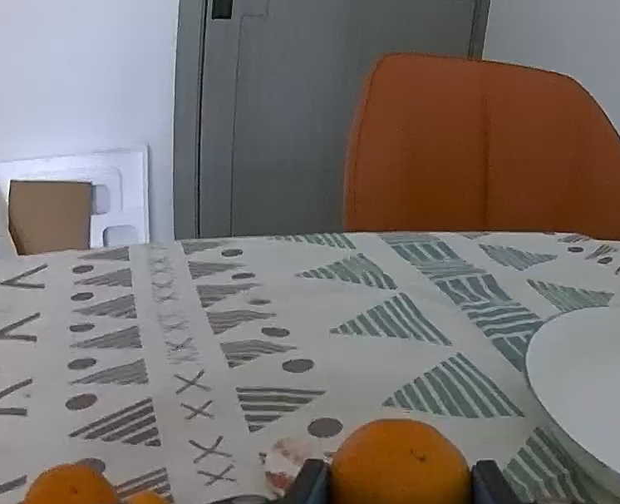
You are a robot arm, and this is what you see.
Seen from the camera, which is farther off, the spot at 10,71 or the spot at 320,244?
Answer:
spot at 10,71
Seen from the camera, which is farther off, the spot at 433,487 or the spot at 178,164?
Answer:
spot at 178,164
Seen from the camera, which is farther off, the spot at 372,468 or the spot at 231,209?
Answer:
spot at 231,209
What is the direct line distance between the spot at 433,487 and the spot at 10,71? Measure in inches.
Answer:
67.2
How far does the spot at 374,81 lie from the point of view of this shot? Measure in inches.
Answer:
31.0
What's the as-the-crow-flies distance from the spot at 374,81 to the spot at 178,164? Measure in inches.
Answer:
40.1
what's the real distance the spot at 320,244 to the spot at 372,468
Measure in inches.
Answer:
16.8
